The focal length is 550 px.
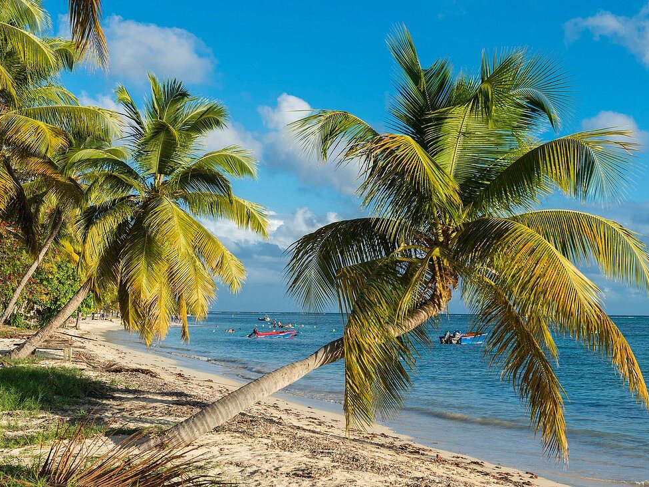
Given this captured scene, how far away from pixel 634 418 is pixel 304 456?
44.0ft

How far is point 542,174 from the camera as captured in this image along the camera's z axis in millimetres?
6988

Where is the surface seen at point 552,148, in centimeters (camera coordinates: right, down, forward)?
(265, -111, 636)

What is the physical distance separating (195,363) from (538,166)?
2644cm

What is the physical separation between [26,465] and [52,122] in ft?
34.1

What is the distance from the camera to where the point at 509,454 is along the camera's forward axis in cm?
1177

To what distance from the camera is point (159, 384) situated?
15019mm

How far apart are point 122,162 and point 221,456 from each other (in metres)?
7.18

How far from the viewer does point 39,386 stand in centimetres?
1061

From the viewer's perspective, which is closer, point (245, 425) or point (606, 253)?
point (606, 253)

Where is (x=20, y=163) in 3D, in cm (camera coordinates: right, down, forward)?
(-704, -186, 1309)

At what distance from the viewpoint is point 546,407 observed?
6600 millimetres

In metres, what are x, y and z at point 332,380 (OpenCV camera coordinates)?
(0.37, 5.98, 24.16)

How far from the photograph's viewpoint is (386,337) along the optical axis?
6.81m

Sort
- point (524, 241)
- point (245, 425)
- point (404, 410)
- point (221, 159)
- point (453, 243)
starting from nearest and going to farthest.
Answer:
1. point (524, 241)
2. point (453, 243)
3. point (245, 425)
4. point (221, 159)
5. point (404, 410)

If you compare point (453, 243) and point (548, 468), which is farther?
point (548, 468)

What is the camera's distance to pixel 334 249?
7.79m

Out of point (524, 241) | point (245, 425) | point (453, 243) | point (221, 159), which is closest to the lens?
point (524, 241)

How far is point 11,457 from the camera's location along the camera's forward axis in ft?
20.5

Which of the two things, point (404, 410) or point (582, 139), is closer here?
point (582, 139)

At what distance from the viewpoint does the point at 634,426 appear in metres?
15.8

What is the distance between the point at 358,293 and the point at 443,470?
423cm

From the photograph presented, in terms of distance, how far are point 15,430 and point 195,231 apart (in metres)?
5.37
